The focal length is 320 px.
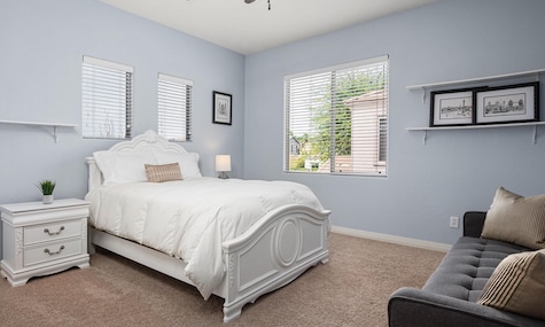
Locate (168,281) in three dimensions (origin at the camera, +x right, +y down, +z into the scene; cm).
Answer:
(-88, 98, 258)

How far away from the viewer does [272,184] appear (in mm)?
3119

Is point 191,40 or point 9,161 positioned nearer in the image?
point 9,161

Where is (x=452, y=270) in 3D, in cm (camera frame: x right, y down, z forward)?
(94, 56, 180)

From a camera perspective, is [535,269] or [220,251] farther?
[220,251]

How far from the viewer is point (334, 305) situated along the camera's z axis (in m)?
2.31

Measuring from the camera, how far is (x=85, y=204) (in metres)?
2.80

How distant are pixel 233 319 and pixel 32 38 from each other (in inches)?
123

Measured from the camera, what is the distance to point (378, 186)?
416 cm

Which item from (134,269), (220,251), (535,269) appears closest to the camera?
(535,269)

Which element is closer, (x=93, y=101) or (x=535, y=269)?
(x=535, y=269)

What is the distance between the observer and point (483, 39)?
3.49 meters

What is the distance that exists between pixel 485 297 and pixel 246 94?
4762mm

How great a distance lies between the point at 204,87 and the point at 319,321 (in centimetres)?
364

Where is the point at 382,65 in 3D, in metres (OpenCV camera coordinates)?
(1.37, -1.24, 4.16)

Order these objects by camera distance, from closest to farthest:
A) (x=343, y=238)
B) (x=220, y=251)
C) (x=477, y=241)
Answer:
(x=220, y=251), (x=477, y=241), (x=343, y=238)

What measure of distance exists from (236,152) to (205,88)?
1.18 meters

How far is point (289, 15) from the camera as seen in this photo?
3914mm

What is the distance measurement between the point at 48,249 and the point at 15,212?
1.37ft

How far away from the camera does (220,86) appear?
497cm

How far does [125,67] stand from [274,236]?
2798 millimetres

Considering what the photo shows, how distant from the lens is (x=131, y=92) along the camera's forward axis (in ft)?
12.3

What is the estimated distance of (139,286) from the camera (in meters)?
2.47
